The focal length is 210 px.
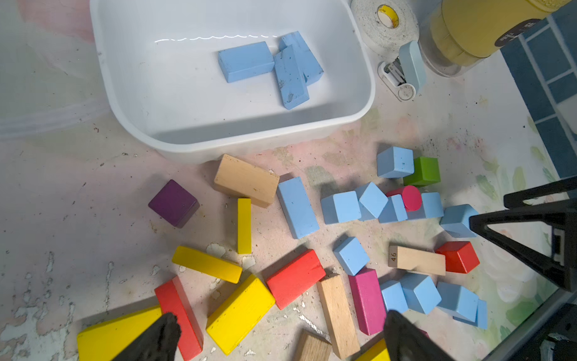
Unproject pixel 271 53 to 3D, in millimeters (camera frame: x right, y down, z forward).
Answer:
(-22, -151, 278)

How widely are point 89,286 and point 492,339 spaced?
484mm

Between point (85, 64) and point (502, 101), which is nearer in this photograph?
point (85, 64)

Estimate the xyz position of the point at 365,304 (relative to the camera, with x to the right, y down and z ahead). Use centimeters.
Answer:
(8.4, 12.7, 22.7)

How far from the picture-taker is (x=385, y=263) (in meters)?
0.265

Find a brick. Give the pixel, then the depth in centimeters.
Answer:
[296, 207], 22.8 centimeters

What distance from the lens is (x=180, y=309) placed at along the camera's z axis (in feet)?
0.535

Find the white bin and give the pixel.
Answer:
(246,149)

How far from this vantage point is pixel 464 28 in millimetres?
308

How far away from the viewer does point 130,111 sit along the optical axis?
0.177 metres

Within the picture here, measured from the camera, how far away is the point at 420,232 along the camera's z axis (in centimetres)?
29.3

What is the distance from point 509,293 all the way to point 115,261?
51.2 cm

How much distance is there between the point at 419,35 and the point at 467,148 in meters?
0.191

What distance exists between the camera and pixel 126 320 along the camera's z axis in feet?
0.531

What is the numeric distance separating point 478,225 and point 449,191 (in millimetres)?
112

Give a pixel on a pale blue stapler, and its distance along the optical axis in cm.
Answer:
(405,70), 30.7 cm

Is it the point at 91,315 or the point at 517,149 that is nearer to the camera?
the point at 91,315

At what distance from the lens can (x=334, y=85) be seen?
28.5 centimetres

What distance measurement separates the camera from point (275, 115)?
0.260 m

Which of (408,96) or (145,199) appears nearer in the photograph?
(145,199)
